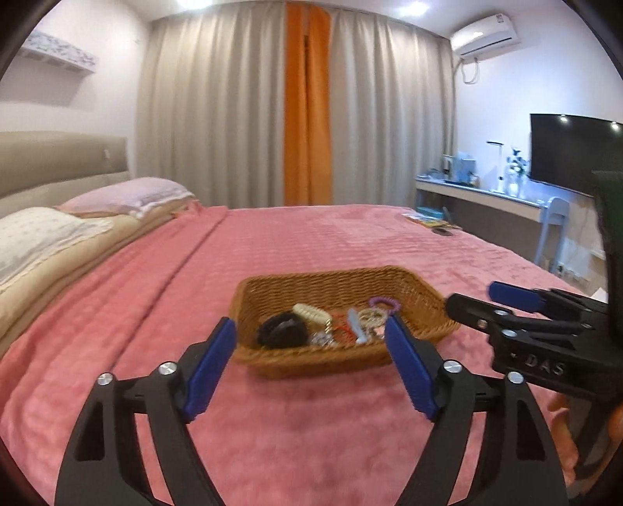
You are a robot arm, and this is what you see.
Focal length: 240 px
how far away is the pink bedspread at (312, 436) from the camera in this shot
around 18.2 centimeters
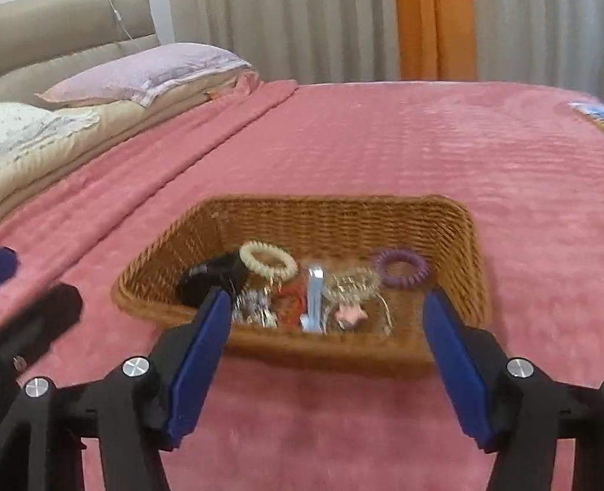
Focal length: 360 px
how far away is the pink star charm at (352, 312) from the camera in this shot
around 27.5 centimeters
